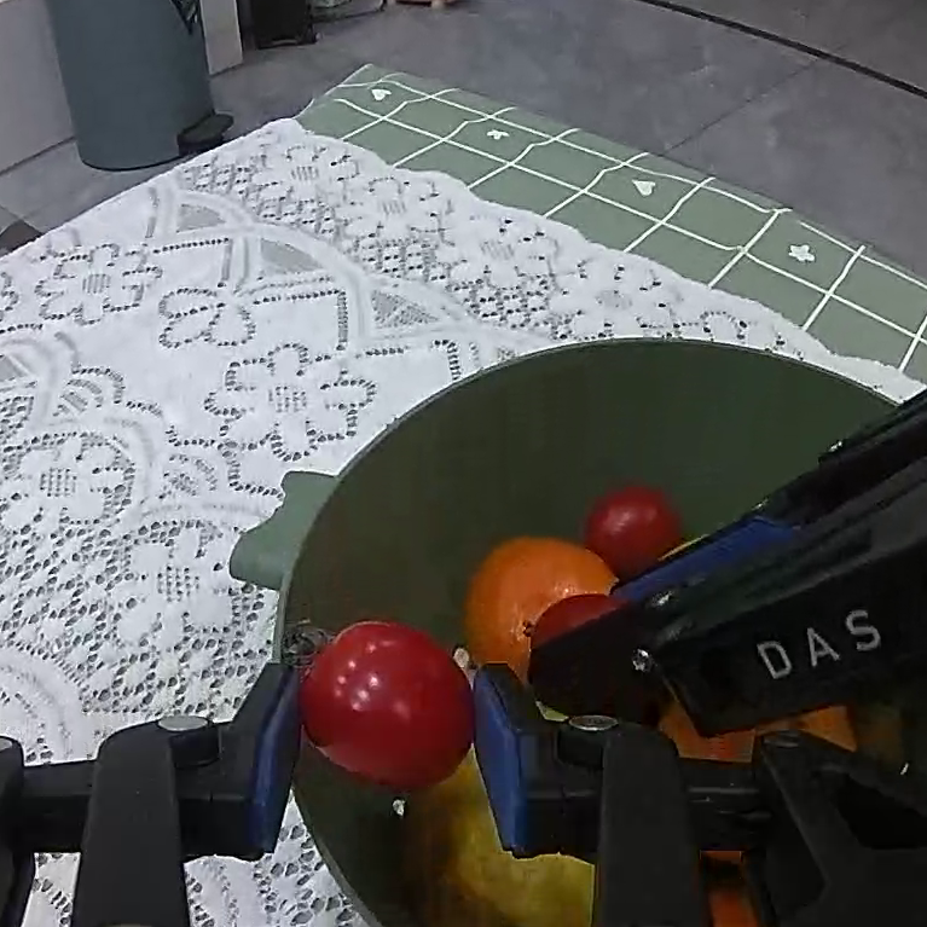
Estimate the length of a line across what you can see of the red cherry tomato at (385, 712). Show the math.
Real size ≈ 2.6 cm
Opposite edges: (348, 770), (432, 640)
Size in the image = sqrt((432 - 348)^2 + (770 - 640)^2) = 155 px
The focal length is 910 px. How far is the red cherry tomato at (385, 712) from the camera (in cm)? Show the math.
Depth = focal length * real size / size in the image = 910 * 2.6 / 155 = 15.3 cm
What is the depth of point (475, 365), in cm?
36.7
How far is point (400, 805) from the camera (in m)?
0.202
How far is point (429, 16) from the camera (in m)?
1.878
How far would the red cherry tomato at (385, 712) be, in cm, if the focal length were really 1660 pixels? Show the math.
Depth = focal length * real size / size in the image = 1660 * 2.6 / 155 = 27.8 cm
